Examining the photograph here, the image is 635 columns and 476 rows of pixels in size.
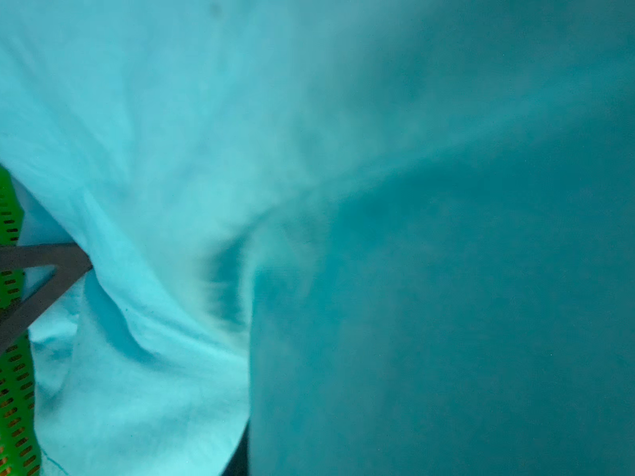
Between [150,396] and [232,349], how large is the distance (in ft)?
0.163

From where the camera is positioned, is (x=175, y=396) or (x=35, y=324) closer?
(x=175, y=396)

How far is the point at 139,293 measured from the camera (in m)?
0.104

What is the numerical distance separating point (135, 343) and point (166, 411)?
0.101 ft

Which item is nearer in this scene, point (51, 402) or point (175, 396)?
point (175, 396)

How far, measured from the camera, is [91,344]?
0.385ft

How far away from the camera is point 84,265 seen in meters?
0.125

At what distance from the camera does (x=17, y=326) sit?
0.108 m

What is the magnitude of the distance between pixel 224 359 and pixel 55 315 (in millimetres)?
107

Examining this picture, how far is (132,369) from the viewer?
0.368ft

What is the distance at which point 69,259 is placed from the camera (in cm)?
12.1

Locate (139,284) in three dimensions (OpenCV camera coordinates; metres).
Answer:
(-0.072, 0.017, 0.103)

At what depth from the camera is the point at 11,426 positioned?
161mm

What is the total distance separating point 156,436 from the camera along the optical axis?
0.373 ft

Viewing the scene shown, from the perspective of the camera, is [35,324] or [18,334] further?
[35,324]

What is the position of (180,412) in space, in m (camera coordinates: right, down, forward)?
(-0.060, 0.071, 0.112)

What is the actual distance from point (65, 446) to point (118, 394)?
0.059 m

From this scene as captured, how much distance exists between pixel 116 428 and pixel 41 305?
0.207 ft

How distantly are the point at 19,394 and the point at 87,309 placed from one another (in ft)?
0.396

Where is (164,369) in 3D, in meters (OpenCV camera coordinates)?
(-0.066, 0.053, 0.111)

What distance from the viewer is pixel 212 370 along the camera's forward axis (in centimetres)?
10.7
